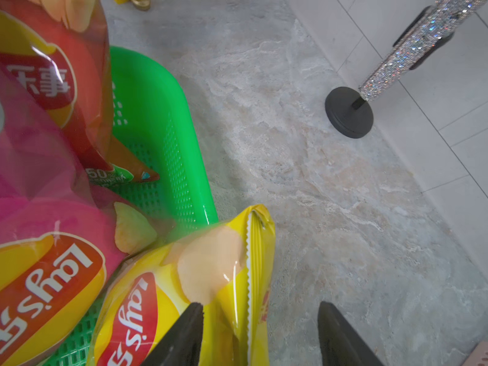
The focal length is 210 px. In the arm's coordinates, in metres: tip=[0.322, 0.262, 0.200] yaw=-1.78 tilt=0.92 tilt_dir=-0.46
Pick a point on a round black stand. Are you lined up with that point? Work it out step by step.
Round black stand: at (349, 112)
Where the gripper would land if it went straight down: (258, 310)
Offset right in the picture ≈ 0.239 m
Offset up in the picture ≈ 0.324 m
Picture right, in the arm's axes = (cos(yaw), sin(yaw)) = (cos(-1.78), sin(-1.78)) = (-0.208, -0.978)
Picture up, in the arm's axes = (-sin(yaw), cos(yaw)) = (0.978, -0.208)
Move = offset right · picture right + offset up · picture up = 0.239 · (-0.208, -0.978) + 0.324 · (0.978, -0.208) = (0.267, -0.301) m
New position = tip + move = (0.322, 0.262) + (0.267, -0.301) = (0.589, -0.039) m
Length of the move = √(0.267² + (-0.301)²) = 0.402 m
Lined up (within 0.02 m)? 0.402 ≥ 0.02, so no
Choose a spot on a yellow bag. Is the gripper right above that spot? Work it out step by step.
Yellow bag: at (211, 269)
Where the gripper would land if it went straight down: (258, 310)
Offset right in the picture ≈ -0.023 m
Offset up in the picture ≈ 0.018 m
Picture right, in the arm's axes = (cos(yaw), sin(yaw)) = (cos(-1.78), sin(-1.78)) = (-0.208, -0.978)
Picture up, in the arm's axes = (-sin(yaw), cos(yaw)) = (0.978, -0.208)
Move = offset right · picture right + offset up · picture up = -0.023 · (-0.208, -0.978) + 0.018 · (0.978, -0.208) = (0.022, 0.019) m
New position = tip + move = (0.322, 0.262) + (0.022, 0.019) = (0.344, 0.281) m
Length of the move = √(0.022² + 0.019²) = 0.029 m
Lined up (within 0.02 m)? 0.029 ≥ 0.02, so no
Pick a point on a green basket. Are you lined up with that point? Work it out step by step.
Green basket: at (152, 124)
Where the gripper would land if it went straight down: (258, 310)
Offset right in the picture ≈ -0.101 m
Offset up in the picture ≈ 0.184 m
Picture right, in the arm's axes = (cos(yaw), sin(yaw)) = (cos(-1.78), sin(-1.78)) = (-0.208, -0.978)
Picture up, in the arm's axes = (-sin(yaw), cos(yaw)) = (0.978, -0.208)
Move = offset right · picture right + offset up · picture up = -0.101 · (-0.208, -0.978) + 0.184 · (0.978, -0.208) = (0.201, 0.061) m
New position = tip + move = (0.322, 0.262) + (0.201, 0.061) = (0.523, 0.323) m
Length of the move = √(0.201² + 0.061²) = 0.210 m
Lined up (within 0.02 m)? 0.210 ≥ 0.02, so no
